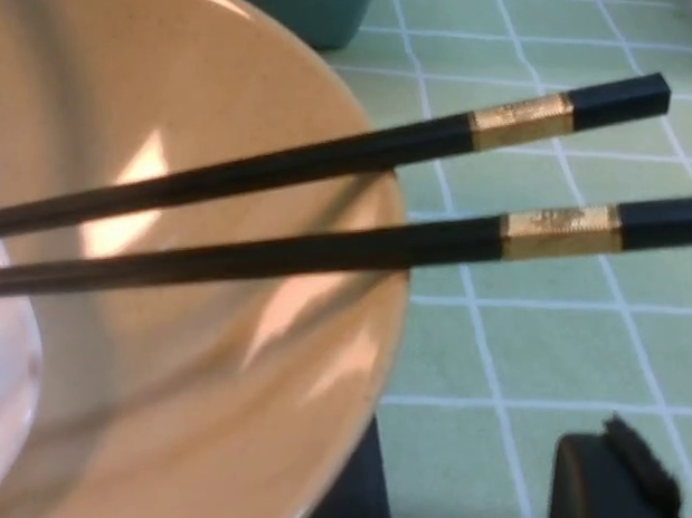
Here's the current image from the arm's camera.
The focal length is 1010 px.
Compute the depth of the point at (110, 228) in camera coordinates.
It's about 0.265 m away.
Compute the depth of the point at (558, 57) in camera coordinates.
It's about 0.438 m away.
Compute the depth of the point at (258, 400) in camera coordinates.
It's about 0.212 m away.
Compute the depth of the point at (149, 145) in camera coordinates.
It's about 0.260 m away.
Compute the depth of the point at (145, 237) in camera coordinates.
It's about 0.263 m away.
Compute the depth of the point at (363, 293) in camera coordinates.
It's about 0.199 m away.
